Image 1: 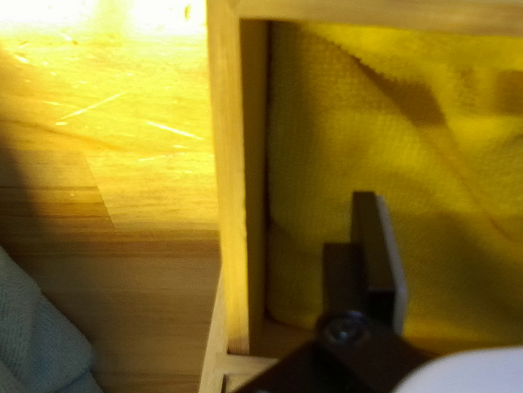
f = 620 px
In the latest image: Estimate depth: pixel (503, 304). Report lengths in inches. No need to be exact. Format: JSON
{"estimate_in": 8}
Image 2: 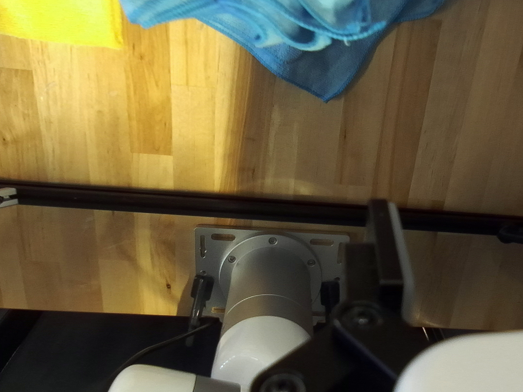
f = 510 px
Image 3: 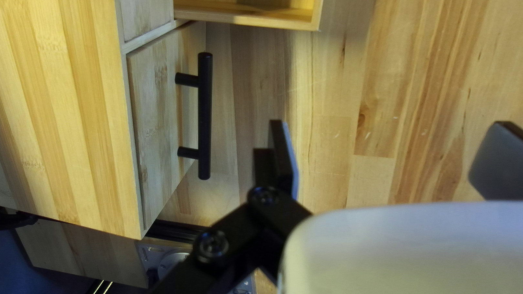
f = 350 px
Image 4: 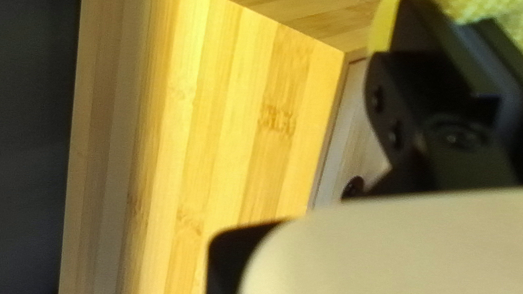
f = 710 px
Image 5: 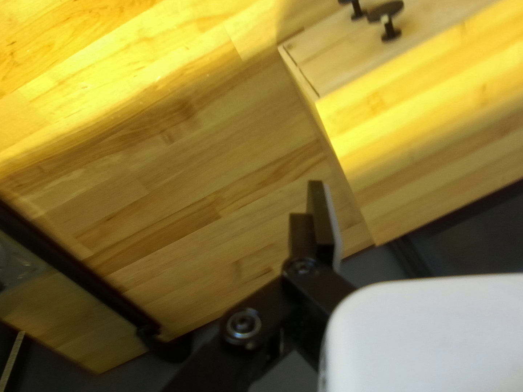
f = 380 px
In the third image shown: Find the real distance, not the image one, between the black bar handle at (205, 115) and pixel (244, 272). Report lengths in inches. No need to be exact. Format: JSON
{"estimate_in": 9}
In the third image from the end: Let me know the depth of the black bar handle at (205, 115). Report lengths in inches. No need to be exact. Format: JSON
{"estimate_in": 12}
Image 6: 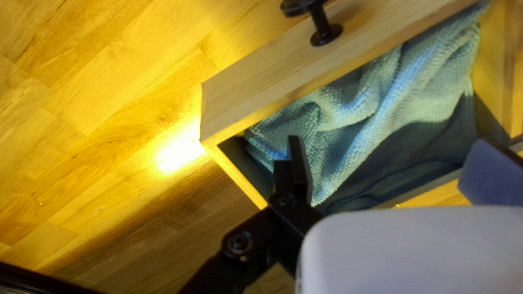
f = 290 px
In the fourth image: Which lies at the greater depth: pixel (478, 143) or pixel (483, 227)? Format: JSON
{"estimate": "pixel (478, 143)"}
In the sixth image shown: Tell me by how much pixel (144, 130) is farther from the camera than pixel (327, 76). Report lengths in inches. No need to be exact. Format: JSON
{"estimate_in": 7}
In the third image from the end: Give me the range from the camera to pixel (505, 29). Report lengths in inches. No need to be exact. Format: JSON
{"estimate_in": 6}
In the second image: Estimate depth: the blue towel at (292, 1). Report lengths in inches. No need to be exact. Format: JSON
{"estimate_in": 20}
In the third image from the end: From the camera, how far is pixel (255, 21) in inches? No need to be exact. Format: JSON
{"estimate_in": 13}
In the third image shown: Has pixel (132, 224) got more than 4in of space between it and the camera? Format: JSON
{"estimate": true}
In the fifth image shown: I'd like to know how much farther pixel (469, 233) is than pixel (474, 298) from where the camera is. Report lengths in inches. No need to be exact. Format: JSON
{"estimate_in": 22}
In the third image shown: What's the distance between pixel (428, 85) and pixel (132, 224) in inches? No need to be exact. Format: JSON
{"estimate_in": 12}
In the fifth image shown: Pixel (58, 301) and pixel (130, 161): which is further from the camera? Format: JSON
{"estimate": "pixel (58, 301)"}
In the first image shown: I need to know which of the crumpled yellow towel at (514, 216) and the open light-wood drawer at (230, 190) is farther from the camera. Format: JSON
{"estimate": "crumpled yellow towel"}
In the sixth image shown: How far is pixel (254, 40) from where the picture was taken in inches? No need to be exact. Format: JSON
{"estimate_in": 11}
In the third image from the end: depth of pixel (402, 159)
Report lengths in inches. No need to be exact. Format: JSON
{"estimate_in": 5}
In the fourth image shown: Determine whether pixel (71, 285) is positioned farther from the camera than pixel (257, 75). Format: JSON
{"estimate": true}
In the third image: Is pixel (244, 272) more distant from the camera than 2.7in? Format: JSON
{"estimate": true}
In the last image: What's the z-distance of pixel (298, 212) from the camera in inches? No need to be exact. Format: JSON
{"estimate_in": 4}
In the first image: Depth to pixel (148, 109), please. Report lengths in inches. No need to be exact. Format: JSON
{"estimate_in": 9}
